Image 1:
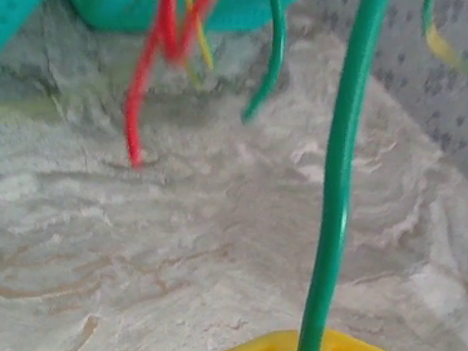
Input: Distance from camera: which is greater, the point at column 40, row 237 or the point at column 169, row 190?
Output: The point at column 169, row 190.
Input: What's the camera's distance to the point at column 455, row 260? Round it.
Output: 45 cm.
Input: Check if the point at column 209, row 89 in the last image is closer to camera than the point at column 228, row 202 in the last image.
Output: No.
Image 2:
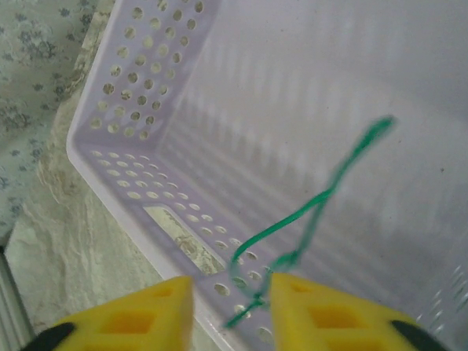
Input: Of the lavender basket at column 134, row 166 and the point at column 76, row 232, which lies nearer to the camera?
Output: The lavender basket at column 134, row 166.
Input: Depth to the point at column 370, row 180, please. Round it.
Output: 18 cm.
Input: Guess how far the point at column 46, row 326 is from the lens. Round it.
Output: 39 cm.
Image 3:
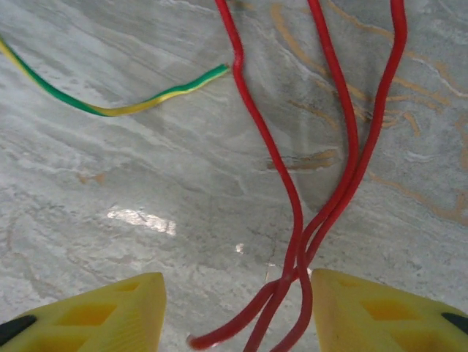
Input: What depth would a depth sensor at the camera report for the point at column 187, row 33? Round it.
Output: 9 cm.
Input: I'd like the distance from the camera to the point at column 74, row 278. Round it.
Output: 12 cm.
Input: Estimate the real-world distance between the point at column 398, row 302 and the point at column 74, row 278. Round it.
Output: 12 cm.
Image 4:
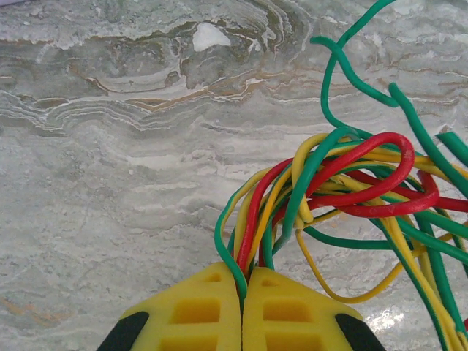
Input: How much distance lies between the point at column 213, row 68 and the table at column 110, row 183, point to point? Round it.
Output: 8 cm.
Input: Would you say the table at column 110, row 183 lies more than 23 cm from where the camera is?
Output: No.
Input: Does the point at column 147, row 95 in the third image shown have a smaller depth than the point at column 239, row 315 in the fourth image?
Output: No.
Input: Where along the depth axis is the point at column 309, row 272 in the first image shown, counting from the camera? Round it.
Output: 35 cm.
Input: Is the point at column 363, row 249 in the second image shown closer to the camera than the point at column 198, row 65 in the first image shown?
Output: Yes.
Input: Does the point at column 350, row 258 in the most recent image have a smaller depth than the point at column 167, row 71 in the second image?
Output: Yes.
